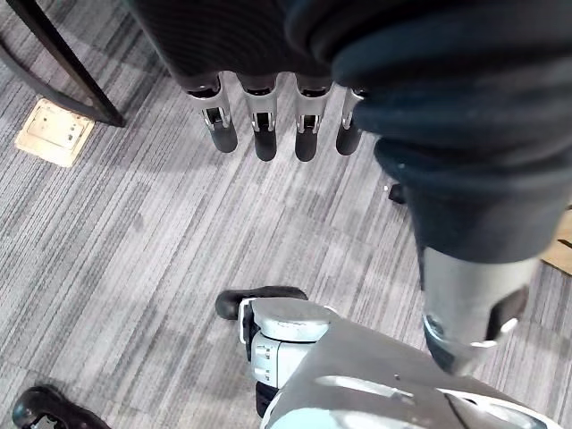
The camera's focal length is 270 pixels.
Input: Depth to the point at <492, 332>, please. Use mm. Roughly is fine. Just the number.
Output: 75
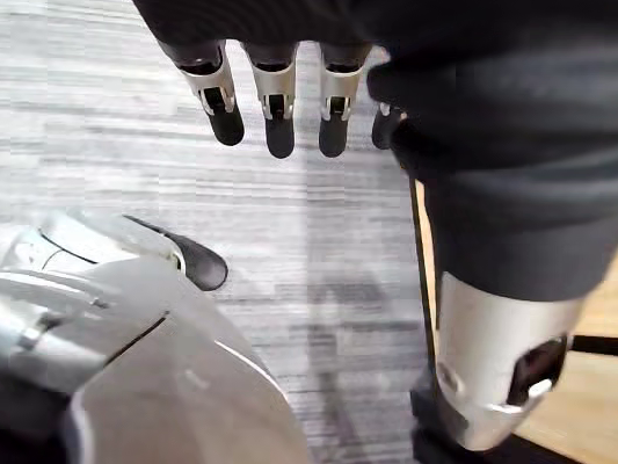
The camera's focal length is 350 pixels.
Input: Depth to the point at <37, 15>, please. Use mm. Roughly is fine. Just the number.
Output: 595
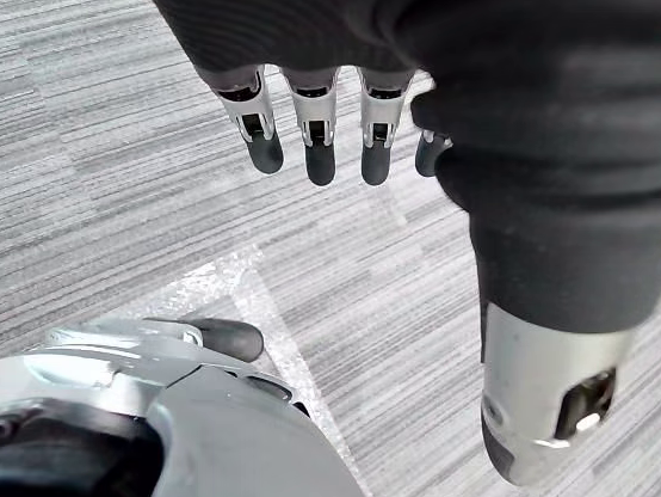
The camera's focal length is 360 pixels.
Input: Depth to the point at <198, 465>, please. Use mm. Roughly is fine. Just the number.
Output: 119
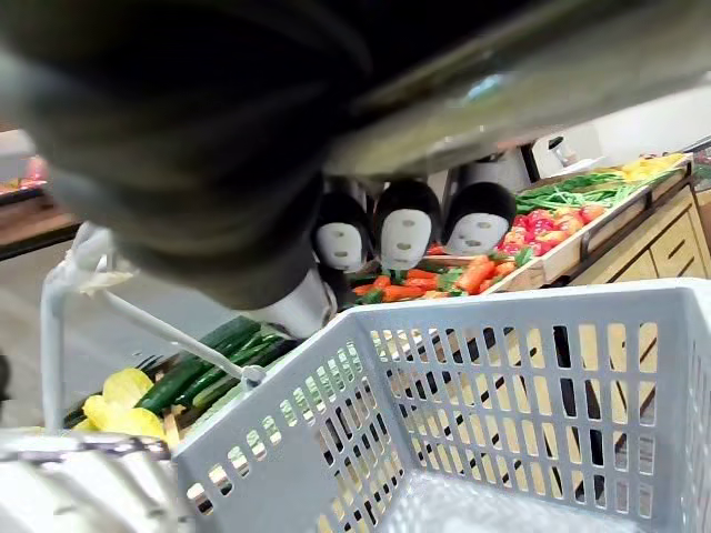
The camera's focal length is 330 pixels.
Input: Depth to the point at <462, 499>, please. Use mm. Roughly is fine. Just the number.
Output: 311
